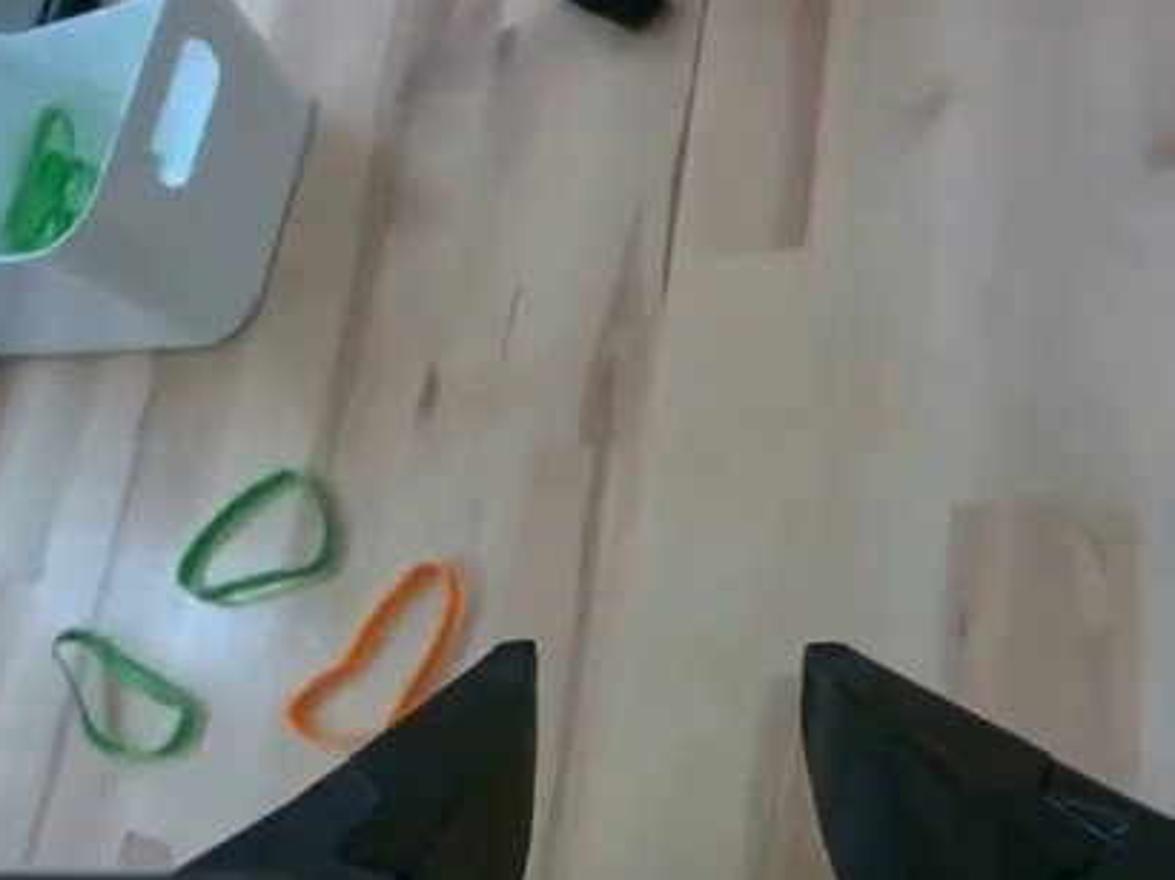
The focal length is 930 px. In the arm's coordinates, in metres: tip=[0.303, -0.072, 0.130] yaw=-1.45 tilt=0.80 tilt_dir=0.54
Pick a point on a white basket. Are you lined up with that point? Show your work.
White basket: pixel (156, 67)
Going straight down, the gripper lands at: (845, 780)
Error right in the image ≈ -0.197 m
Error up in the image ≈ 0.238 m
Image right, in the arm's axes = (cos(yaw), sin(yaw)) = (cos(-1.45), sin(-1.45)) = (0.121, -0.993)
Image up, in the arm's axes = (-sin(yaw), cos(yaw)) = (0.993, 0.121)
Move = error right × image right + error up × image up = -0.197 × (0.121, -0.993) + 0.238 × (0.993, 0.121) = (0.212, 0.224) m
New position = tip + move = (0.303, -0.072) + (0.212, 0.224) = (0.515, 0.152) m
Distance to move = √(0.212² + 0.224²) = 0.308 m
Lined up (within 0.02 m)? 0.308 ≥ 0.02, so no
